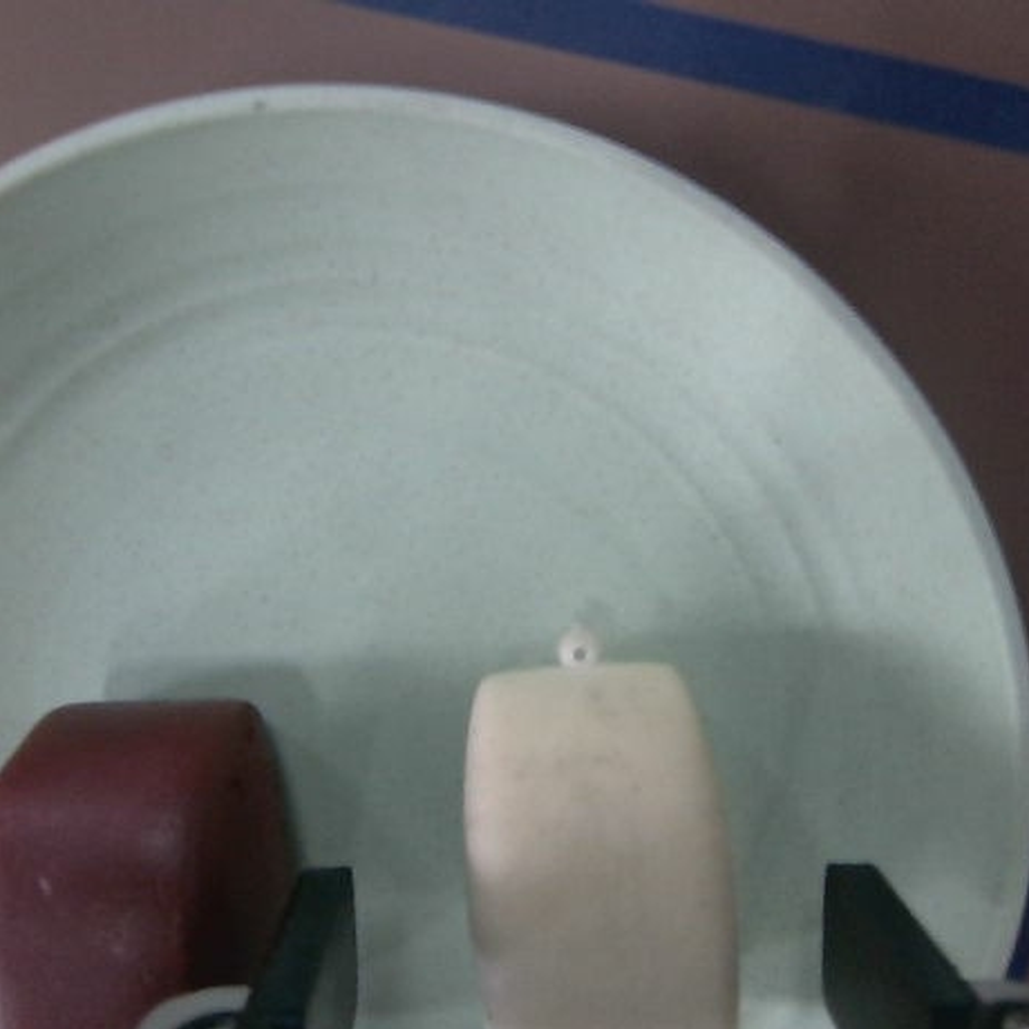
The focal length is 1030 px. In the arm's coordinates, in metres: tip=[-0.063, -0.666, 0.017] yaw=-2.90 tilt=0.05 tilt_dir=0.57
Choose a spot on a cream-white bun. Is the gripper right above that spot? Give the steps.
Cream-white bun: pixel (600, 873)
Spot straight below the gripper: (585, 911)
Error right in the image ≈ 0.001 m
Error up in the image ≈ 0.017 m
Image right, in the arm's axes = (cos(yaw), sin(yaw)) = (cos(-2.90), sin(-2.90)) = (-0.971, -0.239)
Image up, in the arm's axes = (-sin(yaw), cos(yaw)) = (0.239, -0.971)
Move = error right · image right + error up · image up = 0.001 · (-0.971, -0.239) + 0.017 · (0.239, -0.971) = (0.003, -0.017) m
New position = tip + move = (-0.063, -0.666) + (0.003, -0.017) = (-0.060, -0.683) m
Length of the move = √(0.003² + (-0.017)²) = 0.017 m
Lined up (within 0.02 m)? 0.017 < 0.02, so yes
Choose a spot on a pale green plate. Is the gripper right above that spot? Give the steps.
Pale green plate: pixel (341, 406)
Spot straight below the gripper: (585, 911)
Error right in the image ≈ -0.038 m
Error up in the image ≈ 0.078 m
Image right, in the arm's axes = (cos(yaw), sin(yaw)) = (cos(-2.90), sin(-2.90)) = (-0.971, -0.239)
Image up, in the arm's axes = (-sin(yaw), cos(yaw)) = (0.239, -0.971)
Move = error right · image right + error up · image up = -0.038 · (-0.971, -0.239) + 0.078 · (0.239, -0.971) = (0.056, -0.067) m
New position = tip + move = (-0.063, -0.666) + (0.056, -0.067) = (-0.007, -0.733) m
Length of the move = √(0.056² + (-0.067)²) = 0.087 m
Lined up (within 0.02 m)? 0.087 ≥ 0.02, so no
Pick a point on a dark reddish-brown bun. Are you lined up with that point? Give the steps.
Dark reddish-brown bun: pixel (133, 862)
Spot straight below the gripper: (585, 911)
Error right in the image ≈ -0.061 m
Error up in the image ≈ 0.018 m
Image right, in the arm's axes = (cos(yaw), sin(yaw)) = (cos(-2.90), sin(-2.90)) = (-0.971, -0.239)
Image up, in the arm's axes = (-sin(yaw), cos(yaw)) = (0.239, -0.971)
Move = error right · image right + error up · image up = -0.061 · (-0.971, -0.239) + 0.018 · (0.239, -0.971) = (0.064, -0.003) m
New position = tip + move = (-0.063, -0.666) + (0.064, -0.003) = (0.001, -0.669) m
Length of the move = √(0.064² + (-0.003)²) = 0.064 m
Lined up (within 0.02 m)? 0.064 ≥ 0.02, so no
